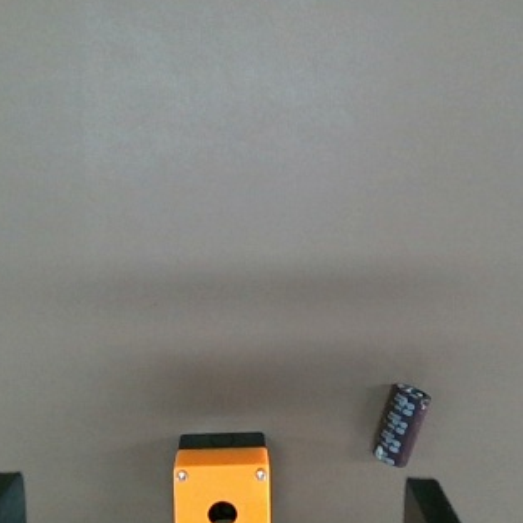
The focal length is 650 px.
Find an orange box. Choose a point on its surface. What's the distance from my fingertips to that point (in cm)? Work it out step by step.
Where the fingertips would meet: at (220, 493), depth ≈ 16.4 cm
Orange box: at (219, 482), depth ≈ 48.3 cm
Ahead = object depth - fingertip depth = 48.3 - 16.4 = 31.9 cm
Right of the fingertips ≈ -2.2 cm
Down from the fingertips ≈ 10.8 cm
Straight-line distance = √(ahead² + right² + down²) = √(31.9² + (-2.2)² + 10.8²) = 33.8 cm
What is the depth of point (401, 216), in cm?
52.4
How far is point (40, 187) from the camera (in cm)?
50.5
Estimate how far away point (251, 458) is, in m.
0.49
